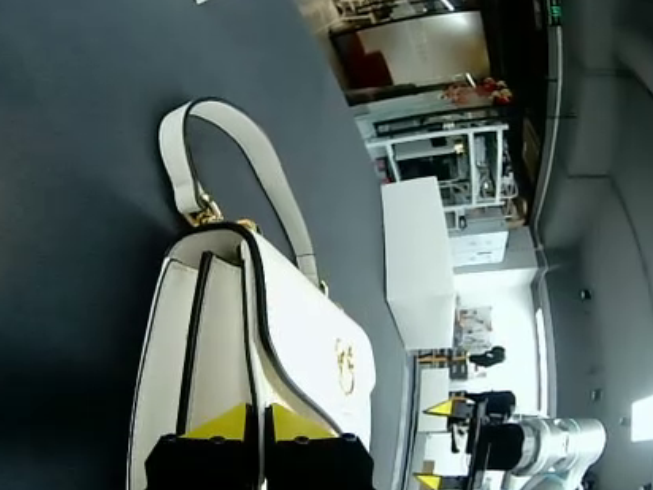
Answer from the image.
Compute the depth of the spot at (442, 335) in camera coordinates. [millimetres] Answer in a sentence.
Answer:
The spot at (442, 335) has a depth from the camera of 805 millimetres.
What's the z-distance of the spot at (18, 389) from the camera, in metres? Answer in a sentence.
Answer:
From the lens, the spot at (18, 389) is about 0.068 metres away.
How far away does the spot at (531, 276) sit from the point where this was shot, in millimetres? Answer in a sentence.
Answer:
The distance between the lens and the spot at (531, 276) is 5053 millimetres.
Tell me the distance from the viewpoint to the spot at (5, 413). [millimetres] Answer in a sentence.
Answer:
The spot at (5, 413) sits 60 millimetres from the camera.
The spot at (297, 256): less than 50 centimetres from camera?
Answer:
Yep.
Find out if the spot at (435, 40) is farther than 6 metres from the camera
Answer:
Nope.
